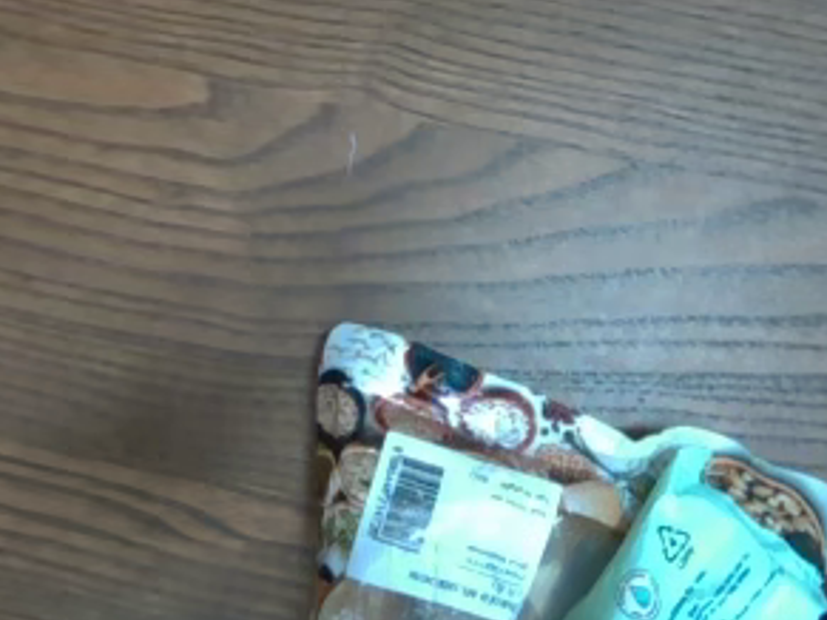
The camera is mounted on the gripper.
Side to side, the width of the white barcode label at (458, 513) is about 47 mm.
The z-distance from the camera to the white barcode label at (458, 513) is 240 mm.
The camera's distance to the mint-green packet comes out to 230 mm.
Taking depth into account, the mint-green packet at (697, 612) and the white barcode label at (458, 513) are 64 mm apart.
